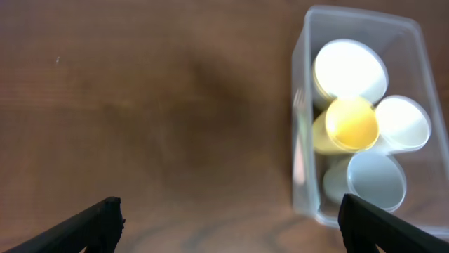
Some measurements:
Which way and how far, horizontally and vertically, to line the fingers up with the container @ (389, 32)? Measure in mm.
That's 272 mm right and 48 mm up.
Does the yellow cup @ (345, 125) lie closer than 500 mm to the tips of the claw?
yes
Tell me the sideways distance I'd have to cover to line up with the white cup @ (367, 176). Measure in mm.
208 mm right, more or less.
Teleop check — nudging the hand 770 mm forward, would it still be short of the container @ (389, 32)?
no
